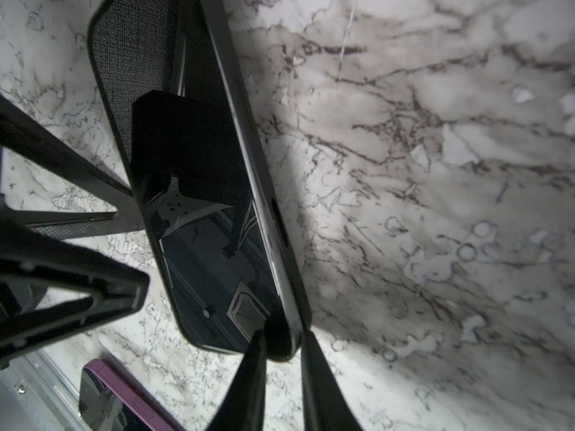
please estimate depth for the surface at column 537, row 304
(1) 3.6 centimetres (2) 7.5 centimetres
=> 2
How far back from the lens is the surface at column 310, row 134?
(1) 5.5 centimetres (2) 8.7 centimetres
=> 2
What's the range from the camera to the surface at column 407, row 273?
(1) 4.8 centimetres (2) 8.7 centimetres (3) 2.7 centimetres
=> 2
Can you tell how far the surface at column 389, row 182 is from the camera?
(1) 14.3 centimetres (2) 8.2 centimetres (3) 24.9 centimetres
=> 2
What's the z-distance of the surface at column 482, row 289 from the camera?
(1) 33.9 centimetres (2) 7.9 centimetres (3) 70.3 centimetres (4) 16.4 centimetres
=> 2
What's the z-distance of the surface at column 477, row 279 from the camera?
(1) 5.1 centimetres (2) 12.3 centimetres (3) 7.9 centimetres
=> 3
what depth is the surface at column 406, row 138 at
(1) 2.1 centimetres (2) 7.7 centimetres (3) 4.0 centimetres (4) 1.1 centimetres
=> 2
